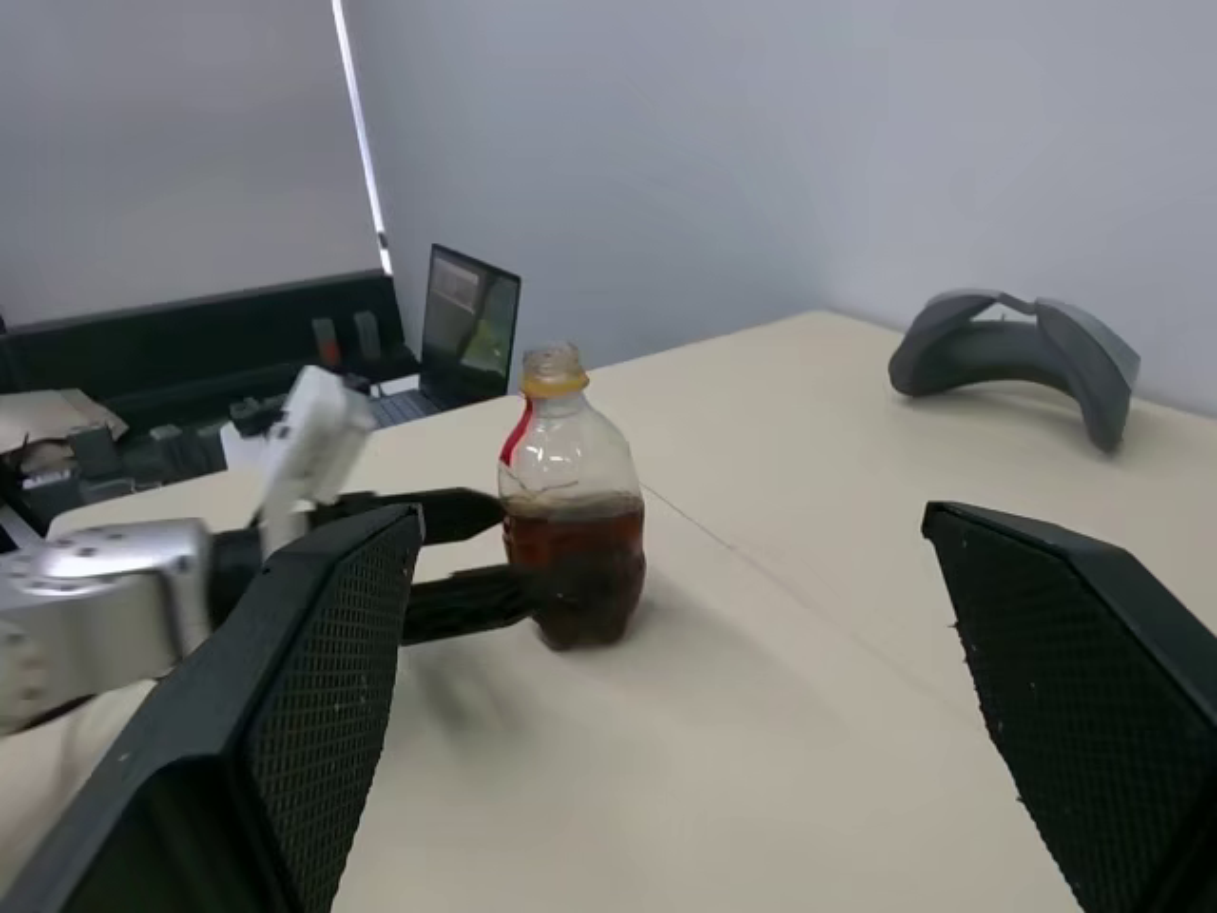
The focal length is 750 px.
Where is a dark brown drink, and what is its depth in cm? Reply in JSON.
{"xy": [584, 556], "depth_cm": 34.7}
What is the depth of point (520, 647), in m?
0.383
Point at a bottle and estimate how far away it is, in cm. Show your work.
Pixel: (567, 480)
Edge pixels: (556, 347), (586, 644)
Apparent span = √((586 - 556)² + (644 - 347)²) = 299 px
Actual span ≈ 14.6 cm
Distance from the camera = focal length × actual span / apparent span = 750 × 14.6 / 299 = 36.6 cm
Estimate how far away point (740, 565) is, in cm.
43.1
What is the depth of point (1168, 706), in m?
0.061
